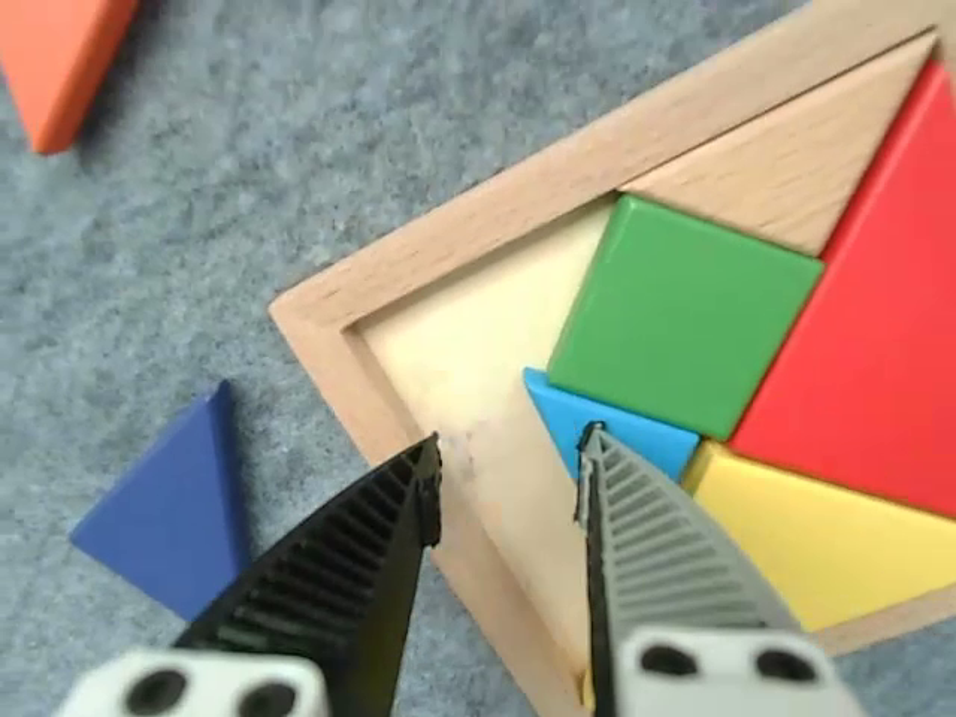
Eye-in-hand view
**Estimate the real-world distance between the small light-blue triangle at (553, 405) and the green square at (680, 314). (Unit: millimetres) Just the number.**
27

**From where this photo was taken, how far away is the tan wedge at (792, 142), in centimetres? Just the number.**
10.3

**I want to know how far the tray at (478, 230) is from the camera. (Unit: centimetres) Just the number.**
11.0

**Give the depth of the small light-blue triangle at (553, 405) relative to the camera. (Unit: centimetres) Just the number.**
12.3

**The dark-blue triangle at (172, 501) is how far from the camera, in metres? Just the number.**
0.131

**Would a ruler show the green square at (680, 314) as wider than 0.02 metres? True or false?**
True

